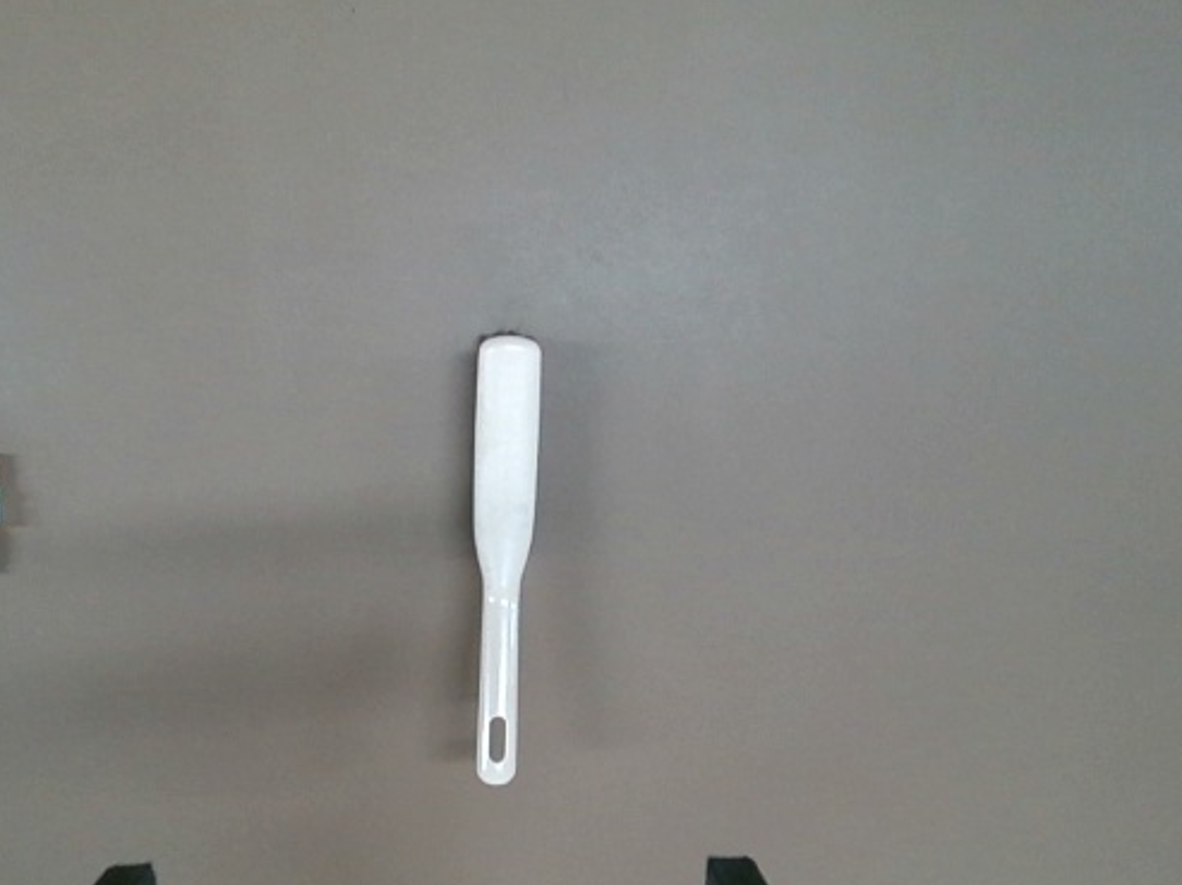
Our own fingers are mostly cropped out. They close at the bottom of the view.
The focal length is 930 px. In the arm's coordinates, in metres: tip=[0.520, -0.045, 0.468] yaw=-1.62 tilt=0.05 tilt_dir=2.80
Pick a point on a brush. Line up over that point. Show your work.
Brush: at (504, 524)
Where the gripper would land: (481, 522)
Offset right in the image ≈ 0.015 m
Offset up in the image ≈ -0.001 m
Image right, in the arm's axes = (cos(yaw), sin(yaw)) = (cos(-1.62), sin(-1.62)) = (-0.049, -0.999)
Image up, in the arm's axes = (-sin(yaw), cos(yaw)) = (0.999, -0.049)
Move = offset right × image right + offset up × image up = 0.015 × (-0.049, -0.999) + (-0.001) × (0.999, -0.049) = (-0.002, -0.015) m
New position = tip + move = (0.520, -0.045) + (-0.002, -0.015) = (0.518, -0.060) m
Length of the move = √((-0.002)² + (-0.015)²) = 0.015 m
Lined up already (within 0.02 m)? 0.015 < 0.02, so yes
